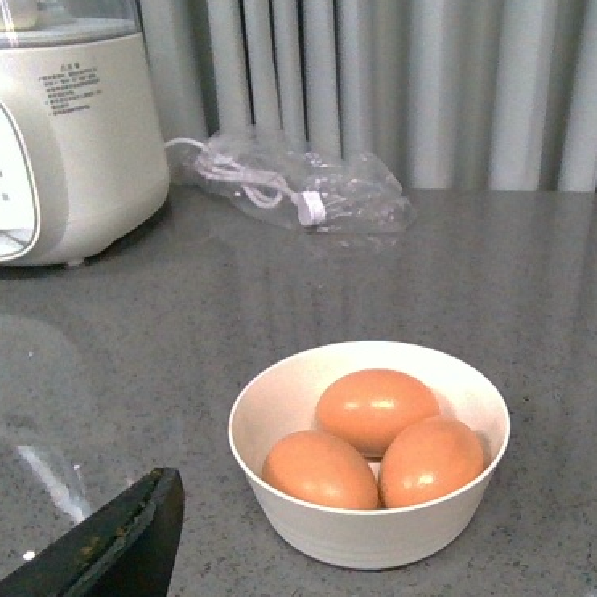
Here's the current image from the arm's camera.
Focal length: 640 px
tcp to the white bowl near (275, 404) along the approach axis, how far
It's 17.0cm.
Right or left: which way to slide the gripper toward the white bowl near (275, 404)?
It's left for the white bowl near (275, 404).
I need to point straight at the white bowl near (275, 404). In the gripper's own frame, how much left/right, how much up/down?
You'd move 5.8cm to the left and 10.3cm down.
